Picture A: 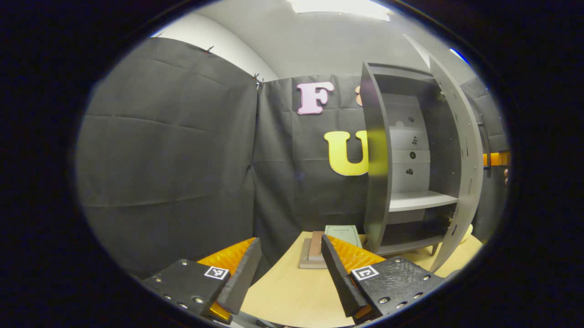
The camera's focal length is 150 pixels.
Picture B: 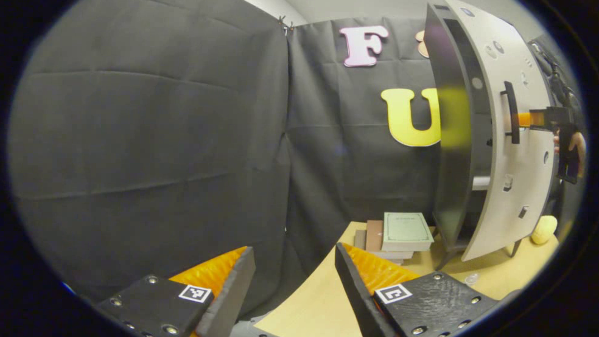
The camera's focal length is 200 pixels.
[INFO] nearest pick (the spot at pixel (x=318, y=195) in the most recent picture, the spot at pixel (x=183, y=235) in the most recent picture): The spot at pixel (x=183, y=235) in the most recent picture
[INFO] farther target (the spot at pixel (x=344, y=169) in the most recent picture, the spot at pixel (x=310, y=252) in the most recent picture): The spot at pixel (x=310, y=252) in the most recent picture
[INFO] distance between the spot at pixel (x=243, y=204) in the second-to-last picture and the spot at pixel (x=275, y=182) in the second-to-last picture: 12 in
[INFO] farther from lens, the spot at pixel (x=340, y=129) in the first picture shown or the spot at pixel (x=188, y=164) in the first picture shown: The spot at pixel (x=340, y=129) in the first picture shown
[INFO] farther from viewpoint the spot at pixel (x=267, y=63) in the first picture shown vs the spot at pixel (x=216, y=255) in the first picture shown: The spot at pixel (x=267, y=63) in the first picture shown
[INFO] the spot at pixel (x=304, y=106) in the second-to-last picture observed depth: 40 in
